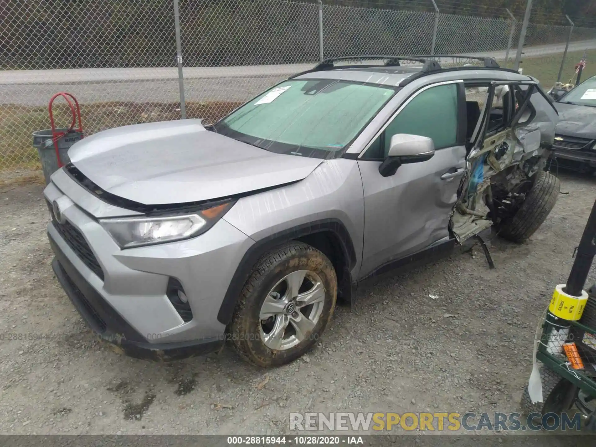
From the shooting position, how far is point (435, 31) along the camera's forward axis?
938 centimetres

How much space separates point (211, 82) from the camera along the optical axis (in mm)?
10773

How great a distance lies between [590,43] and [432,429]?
23816 millimetres

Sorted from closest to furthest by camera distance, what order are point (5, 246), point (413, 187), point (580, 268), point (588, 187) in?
point (580, 268)
point (413, 187)
point (5, 246)
point (588, 187)

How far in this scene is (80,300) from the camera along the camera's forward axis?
7.91ft

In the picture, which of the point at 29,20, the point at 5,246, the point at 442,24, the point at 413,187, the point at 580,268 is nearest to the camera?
the point at 580,268

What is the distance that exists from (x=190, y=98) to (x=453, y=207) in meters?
8.10

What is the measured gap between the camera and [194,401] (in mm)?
2383

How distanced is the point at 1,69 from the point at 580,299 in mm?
13957

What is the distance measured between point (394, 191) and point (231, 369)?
1540 mm

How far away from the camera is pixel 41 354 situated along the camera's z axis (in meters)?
2.69

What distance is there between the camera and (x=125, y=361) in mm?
2654

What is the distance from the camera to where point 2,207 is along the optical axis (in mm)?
4906

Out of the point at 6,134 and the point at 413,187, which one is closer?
the point at 413,187

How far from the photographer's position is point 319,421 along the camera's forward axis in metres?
2.30

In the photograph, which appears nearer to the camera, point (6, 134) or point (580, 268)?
point (580, 268)

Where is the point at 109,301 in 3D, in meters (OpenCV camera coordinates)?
(-0.93, 0.38, 2.10)

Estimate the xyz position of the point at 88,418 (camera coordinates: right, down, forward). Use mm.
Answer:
(-1108, 1029, 2250)

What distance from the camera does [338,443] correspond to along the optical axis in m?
2.20

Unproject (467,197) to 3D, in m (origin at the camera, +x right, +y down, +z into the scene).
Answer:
(1.51, -0.23, 3.80)

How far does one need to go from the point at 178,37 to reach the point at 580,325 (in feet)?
17.9

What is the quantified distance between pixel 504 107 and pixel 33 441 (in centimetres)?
438

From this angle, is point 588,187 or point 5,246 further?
point 588,187
